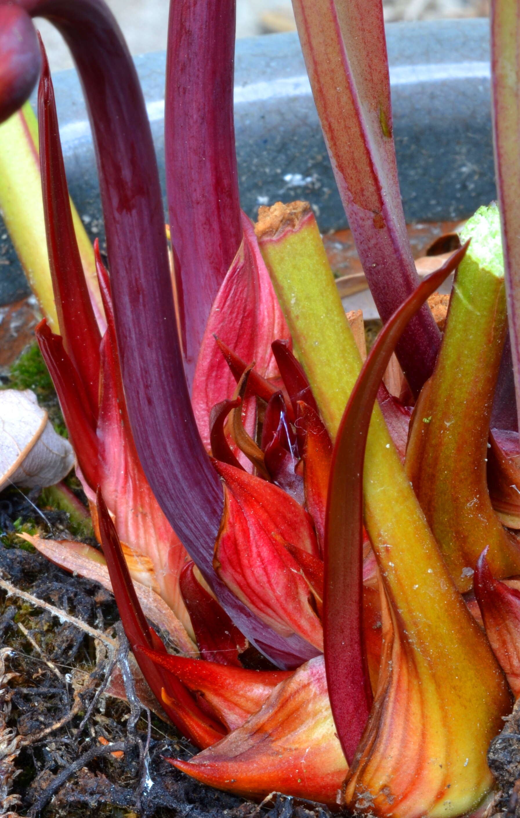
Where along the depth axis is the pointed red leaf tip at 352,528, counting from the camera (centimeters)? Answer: Approx. 9.8cm.
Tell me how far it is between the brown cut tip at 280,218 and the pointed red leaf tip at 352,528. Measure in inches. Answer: Approx. 1.2in.
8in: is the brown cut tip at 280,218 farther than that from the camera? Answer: No.
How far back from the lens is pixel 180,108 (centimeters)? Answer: Approx. 12.7cm.
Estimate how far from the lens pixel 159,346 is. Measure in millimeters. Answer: Approx. 110mm.
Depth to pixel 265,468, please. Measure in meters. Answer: Approx. 0.121m.
